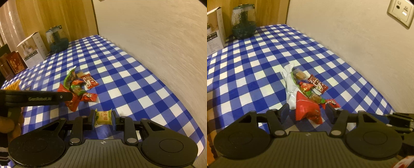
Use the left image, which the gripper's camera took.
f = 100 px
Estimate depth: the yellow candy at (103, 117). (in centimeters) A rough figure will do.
14 cm.
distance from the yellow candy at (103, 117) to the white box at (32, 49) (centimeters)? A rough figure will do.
56 cm.
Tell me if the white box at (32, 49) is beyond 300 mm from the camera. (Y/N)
Y.
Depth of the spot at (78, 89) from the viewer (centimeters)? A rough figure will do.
24 cm.
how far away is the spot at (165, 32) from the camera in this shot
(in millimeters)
155 mm.
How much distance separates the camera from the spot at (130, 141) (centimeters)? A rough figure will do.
6 cm.
